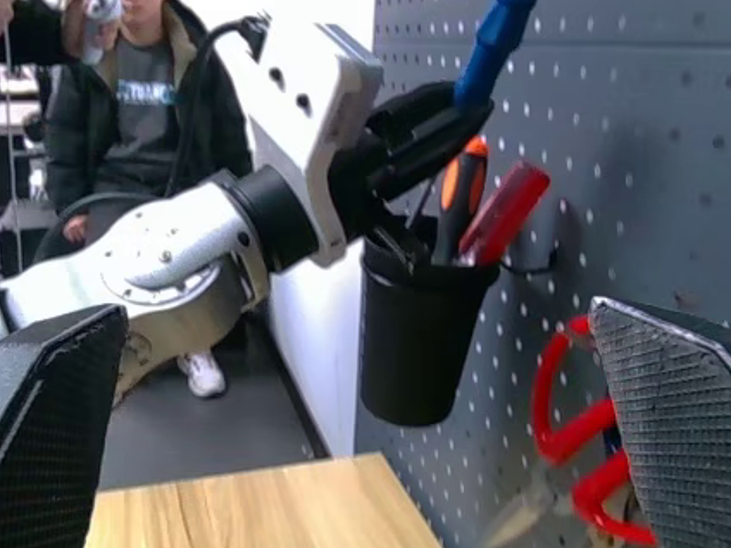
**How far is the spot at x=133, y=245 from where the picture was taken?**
That's 27.2 cm.

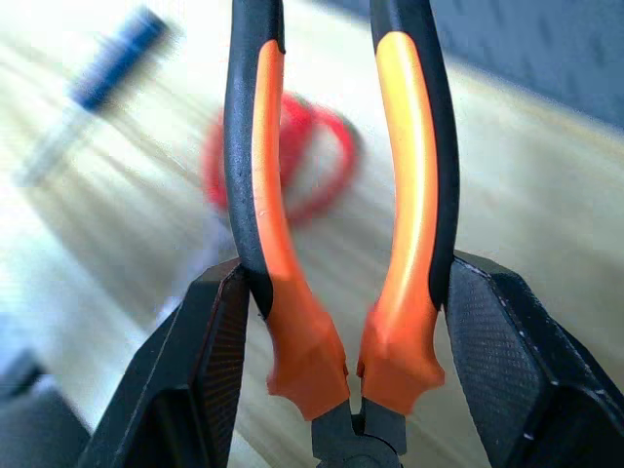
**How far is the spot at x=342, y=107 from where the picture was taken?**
That's 23.1 cm.

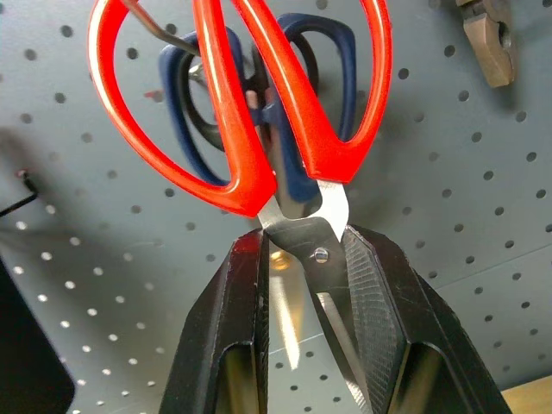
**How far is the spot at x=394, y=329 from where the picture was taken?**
That's 6.3 cm.

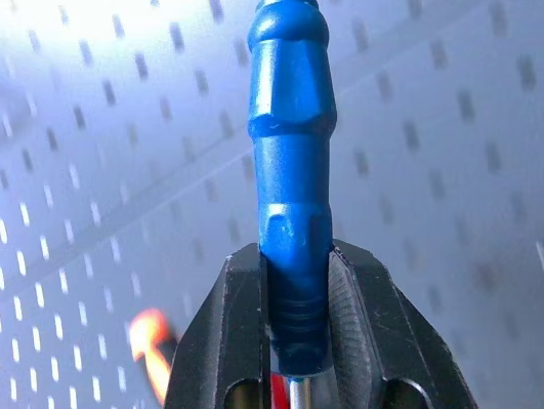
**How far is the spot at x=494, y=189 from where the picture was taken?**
That's 19.1 cm.

